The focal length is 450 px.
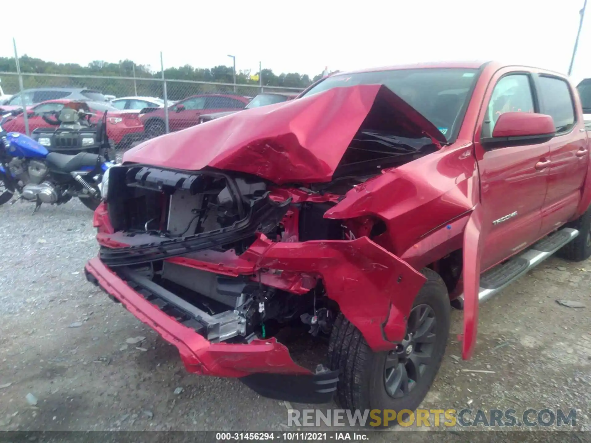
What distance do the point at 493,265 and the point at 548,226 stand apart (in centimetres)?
101

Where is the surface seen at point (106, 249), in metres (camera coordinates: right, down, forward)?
(-1.10, 0.17, 2.60)

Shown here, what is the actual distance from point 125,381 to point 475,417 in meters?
2.11

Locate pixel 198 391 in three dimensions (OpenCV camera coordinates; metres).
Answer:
(-0.59, 1.03, 2.70)

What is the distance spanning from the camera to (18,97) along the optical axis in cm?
1408

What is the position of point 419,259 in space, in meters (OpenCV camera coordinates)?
(0.63, 0.19, 2.25)

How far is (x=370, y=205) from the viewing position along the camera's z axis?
6.45ft

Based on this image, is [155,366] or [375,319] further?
[155,366]

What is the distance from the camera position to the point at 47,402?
257 cm

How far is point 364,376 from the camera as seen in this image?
7.00 feet

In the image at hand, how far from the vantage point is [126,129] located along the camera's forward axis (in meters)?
10.3

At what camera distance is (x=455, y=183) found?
232 cm

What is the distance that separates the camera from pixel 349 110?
219cm

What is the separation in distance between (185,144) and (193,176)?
0.85ft

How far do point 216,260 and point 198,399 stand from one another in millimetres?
963

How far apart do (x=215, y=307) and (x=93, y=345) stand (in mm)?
1247

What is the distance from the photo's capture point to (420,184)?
6.93 ft

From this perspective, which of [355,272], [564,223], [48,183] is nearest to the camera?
[355,272]

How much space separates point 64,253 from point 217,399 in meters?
3.15

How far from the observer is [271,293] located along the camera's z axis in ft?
7.10

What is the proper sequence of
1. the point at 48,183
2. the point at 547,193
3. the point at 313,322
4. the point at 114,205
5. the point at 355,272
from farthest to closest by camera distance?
the point at 48,183 > the point at 547,193 > the point at 114,205 > the point at 313,322 > the point at 355,272

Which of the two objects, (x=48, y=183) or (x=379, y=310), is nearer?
(x=379, y=310)
